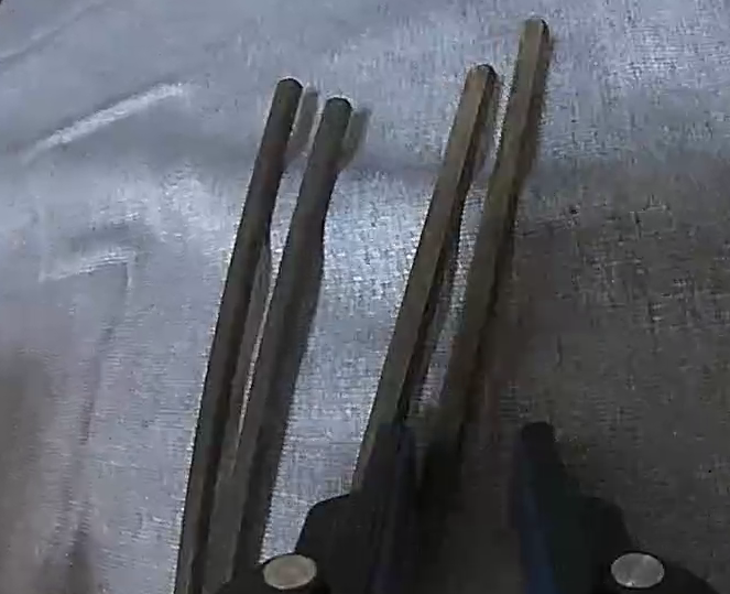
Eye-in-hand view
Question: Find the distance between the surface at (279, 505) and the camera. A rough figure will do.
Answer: 151 millimeters

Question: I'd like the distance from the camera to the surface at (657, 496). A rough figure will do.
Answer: 113 millimeters

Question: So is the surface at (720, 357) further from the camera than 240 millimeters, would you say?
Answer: Nope

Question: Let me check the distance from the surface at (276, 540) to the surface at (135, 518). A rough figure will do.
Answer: 48 millimeters

